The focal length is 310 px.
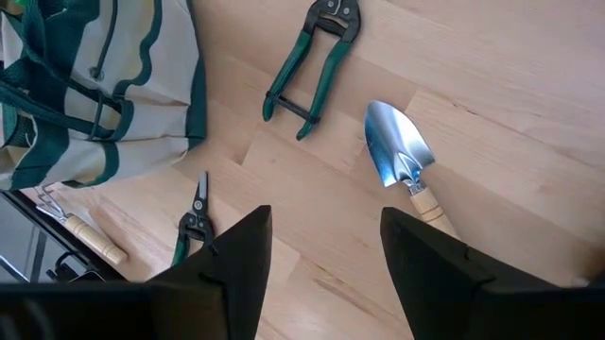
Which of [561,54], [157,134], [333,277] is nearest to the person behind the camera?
[561,54]

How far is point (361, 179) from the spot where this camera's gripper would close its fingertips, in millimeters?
166

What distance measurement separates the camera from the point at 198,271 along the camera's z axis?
6.1cm

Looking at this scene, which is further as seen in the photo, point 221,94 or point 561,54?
point 221,94

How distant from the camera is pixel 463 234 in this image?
0.246m

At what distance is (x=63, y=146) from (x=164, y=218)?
0.172 metres

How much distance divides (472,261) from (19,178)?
10.82 inches

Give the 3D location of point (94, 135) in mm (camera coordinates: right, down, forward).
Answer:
(-147, -23, 217)

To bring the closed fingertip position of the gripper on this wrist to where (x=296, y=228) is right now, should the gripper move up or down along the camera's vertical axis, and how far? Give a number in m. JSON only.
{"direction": "down", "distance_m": 0.040}

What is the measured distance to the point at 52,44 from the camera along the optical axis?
7.23 inches

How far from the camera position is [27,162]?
0.667 ft

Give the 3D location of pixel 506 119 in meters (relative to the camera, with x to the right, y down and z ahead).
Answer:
(0.151, -0.036, 0.224)

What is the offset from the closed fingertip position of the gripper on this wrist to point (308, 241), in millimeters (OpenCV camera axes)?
(-3, 52, 189)

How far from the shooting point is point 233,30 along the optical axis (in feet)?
0.956

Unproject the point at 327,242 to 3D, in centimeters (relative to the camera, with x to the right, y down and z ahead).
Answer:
(2.5, 7.0, 29.1)

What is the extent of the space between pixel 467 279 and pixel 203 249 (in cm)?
5.7

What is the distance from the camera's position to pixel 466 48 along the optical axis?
225 mm

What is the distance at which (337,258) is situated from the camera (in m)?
0.290

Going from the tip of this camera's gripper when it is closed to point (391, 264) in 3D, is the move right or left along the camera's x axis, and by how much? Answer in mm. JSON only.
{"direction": "right", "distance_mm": 19}

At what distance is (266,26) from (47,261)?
18.99 inches

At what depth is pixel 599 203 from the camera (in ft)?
0.694

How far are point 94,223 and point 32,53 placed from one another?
300 mm

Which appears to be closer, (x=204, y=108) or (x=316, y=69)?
(x=316, y=69)

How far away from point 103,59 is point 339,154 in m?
0.192

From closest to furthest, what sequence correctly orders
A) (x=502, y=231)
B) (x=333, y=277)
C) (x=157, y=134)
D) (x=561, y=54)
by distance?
(x=561, y=54) → (x=502, y=231) → (x=157, y=134) → (x=333, y=277)

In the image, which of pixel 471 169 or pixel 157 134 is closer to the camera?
pixel 471 169

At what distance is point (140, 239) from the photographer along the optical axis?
38.4cm
